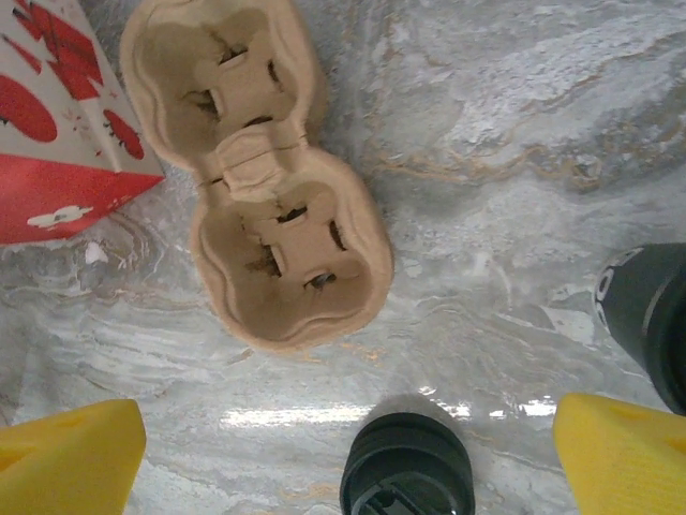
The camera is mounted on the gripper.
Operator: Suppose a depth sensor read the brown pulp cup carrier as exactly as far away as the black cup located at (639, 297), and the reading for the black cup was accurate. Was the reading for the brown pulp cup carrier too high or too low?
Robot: Too low
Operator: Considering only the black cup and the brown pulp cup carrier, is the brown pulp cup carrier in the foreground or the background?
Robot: The background
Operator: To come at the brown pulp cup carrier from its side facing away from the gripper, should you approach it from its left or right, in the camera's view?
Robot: Left
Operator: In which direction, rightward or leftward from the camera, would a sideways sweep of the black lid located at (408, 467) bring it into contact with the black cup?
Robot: Rightward
